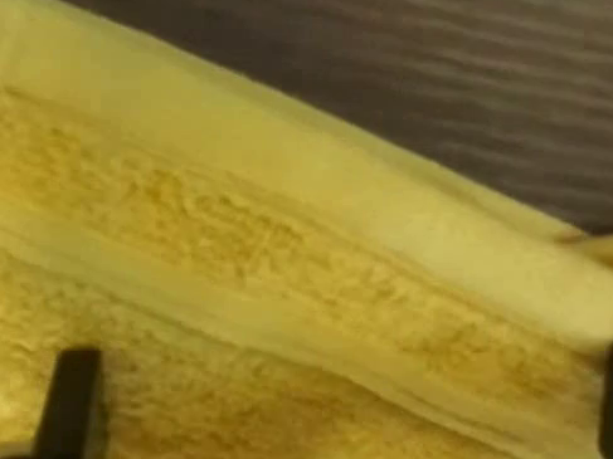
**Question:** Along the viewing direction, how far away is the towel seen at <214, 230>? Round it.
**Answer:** ~16 cm

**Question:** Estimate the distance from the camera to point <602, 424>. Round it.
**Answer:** ~17 cm

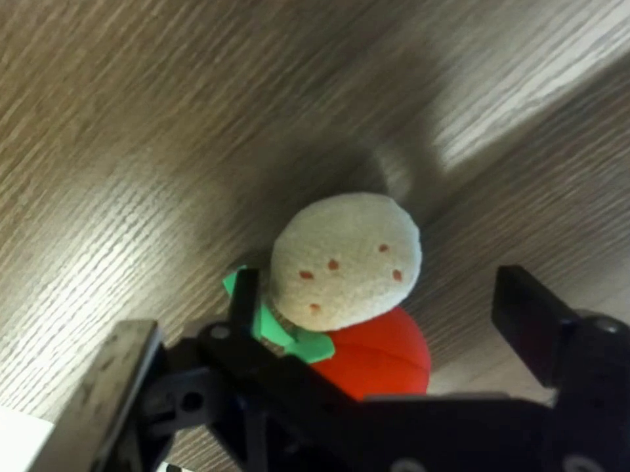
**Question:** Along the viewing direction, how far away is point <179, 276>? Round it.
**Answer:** ~17 cm

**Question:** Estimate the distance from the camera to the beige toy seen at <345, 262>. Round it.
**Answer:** ~14 cm

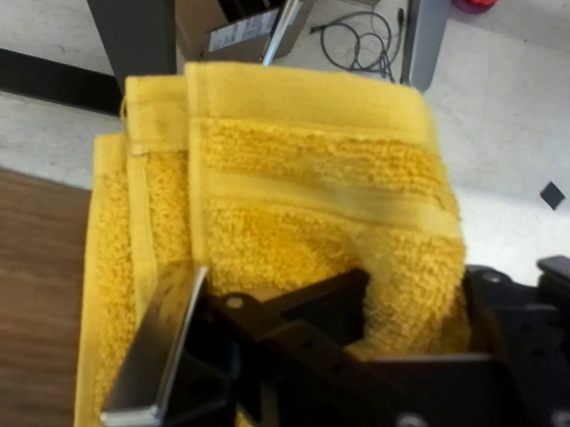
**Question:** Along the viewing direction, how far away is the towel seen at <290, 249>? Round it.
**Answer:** ~14 cm

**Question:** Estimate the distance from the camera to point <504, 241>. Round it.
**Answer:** ~103 cm

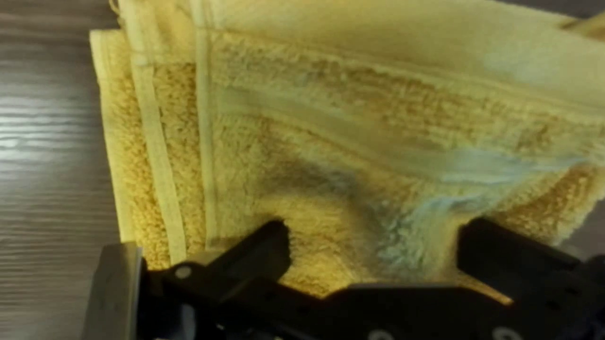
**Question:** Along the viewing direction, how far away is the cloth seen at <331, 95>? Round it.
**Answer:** ~11 cm

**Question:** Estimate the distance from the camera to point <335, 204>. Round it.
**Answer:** ~13 cm

